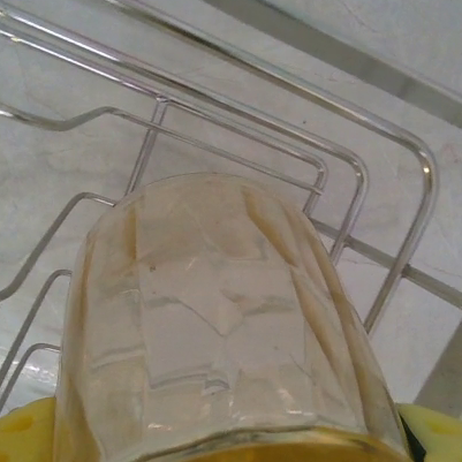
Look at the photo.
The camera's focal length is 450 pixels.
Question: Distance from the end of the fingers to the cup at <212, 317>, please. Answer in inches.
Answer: Estimated at 1.3 in.

